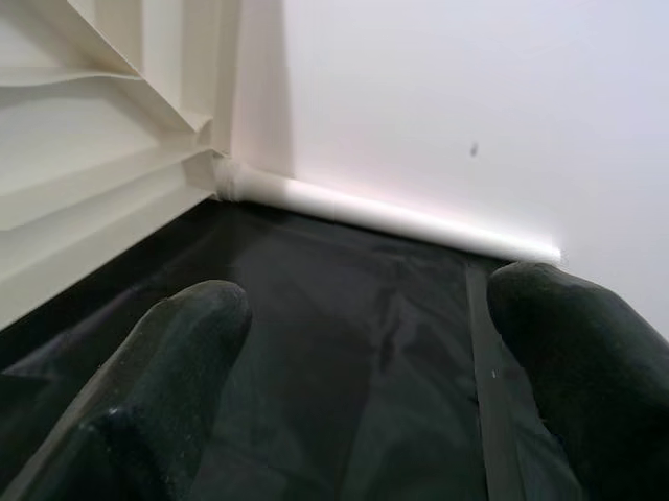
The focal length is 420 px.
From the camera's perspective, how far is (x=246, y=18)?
431 mm

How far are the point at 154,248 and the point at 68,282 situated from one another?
0.280ft

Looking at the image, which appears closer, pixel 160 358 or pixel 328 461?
pixel 160 358

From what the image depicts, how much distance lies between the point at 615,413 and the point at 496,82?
0.42 m

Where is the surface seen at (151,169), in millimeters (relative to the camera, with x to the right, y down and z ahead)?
(-145, -60, 335)

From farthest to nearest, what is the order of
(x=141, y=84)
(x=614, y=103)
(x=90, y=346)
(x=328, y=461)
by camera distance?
(x=614, y=103), (x=141, y=84), (x=90, y=346), (x=328, y=461)

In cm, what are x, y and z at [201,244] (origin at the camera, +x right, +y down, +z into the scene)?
(-11.8, -0.1, 37.7)

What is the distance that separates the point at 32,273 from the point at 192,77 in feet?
0.68

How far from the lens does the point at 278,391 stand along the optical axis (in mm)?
237

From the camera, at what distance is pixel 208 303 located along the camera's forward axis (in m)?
0.08

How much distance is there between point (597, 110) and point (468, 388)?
0.31 meters

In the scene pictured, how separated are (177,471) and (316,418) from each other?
0.17 metres

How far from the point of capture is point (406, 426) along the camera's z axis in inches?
9.24

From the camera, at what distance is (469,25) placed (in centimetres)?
40.5

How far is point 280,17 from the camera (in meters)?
0.43

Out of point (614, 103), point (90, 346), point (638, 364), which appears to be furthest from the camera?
point (614, 103)

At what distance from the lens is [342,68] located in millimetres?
442

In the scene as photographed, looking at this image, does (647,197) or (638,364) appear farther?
(647,197)

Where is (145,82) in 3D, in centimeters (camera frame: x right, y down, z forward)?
(-13.2, -11.4, 29.6)

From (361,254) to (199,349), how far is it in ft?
1.17

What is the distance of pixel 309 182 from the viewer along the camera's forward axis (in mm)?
492

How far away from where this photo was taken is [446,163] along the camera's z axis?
1.488ft

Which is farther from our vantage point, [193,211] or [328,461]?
[193,211]
